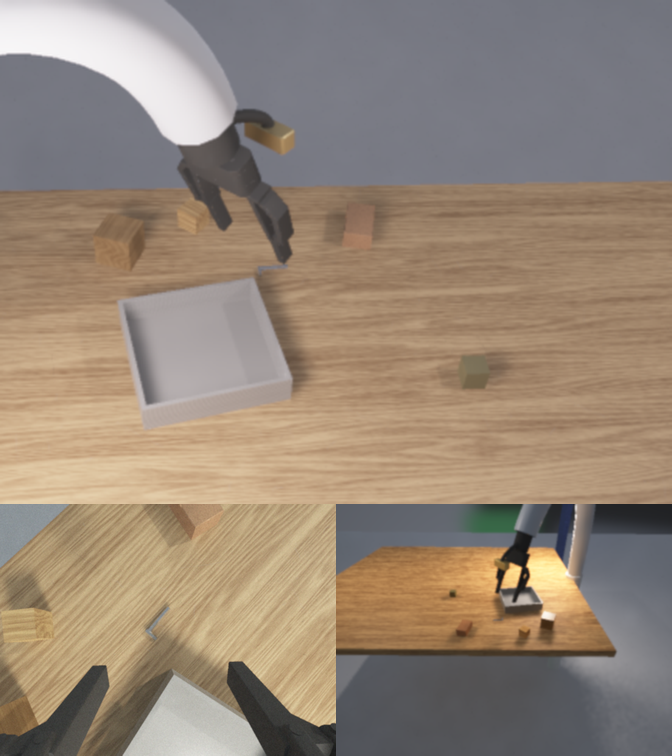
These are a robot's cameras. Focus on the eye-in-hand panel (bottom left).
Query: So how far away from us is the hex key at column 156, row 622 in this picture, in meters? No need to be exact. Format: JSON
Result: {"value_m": 0.20}
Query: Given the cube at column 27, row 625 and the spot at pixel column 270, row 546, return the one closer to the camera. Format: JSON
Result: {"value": "cube at column 27, row 625"}
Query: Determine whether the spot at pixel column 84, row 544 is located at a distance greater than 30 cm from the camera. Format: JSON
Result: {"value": false}
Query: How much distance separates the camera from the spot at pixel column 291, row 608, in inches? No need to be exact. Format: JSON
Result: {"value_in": 8}
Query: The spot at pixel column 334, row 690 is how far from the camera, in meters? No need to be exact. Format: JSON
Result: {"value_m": 0.21}
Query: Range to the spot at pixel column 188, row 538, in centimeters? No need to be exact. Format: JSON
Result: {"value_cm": 21}
